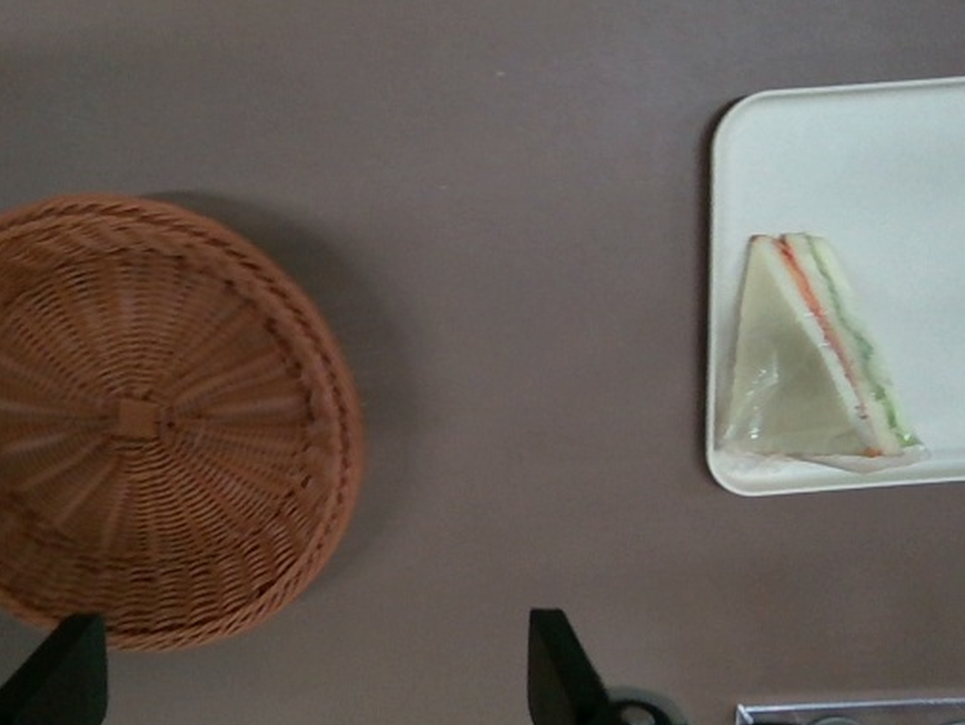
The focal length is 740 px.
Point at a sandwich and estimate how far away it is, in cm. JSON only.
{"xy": [817, 350], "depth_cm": 47.6}
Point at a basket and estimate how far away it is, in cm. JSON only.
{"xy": [121, 416], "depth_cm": 48.1}
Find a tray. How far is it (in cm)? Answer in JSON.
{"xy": [931, 165], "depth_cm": 46.3}
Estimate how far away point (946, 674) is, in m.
0.547
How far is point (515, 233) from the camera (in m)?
0.472
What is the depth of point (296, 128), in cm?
45.6
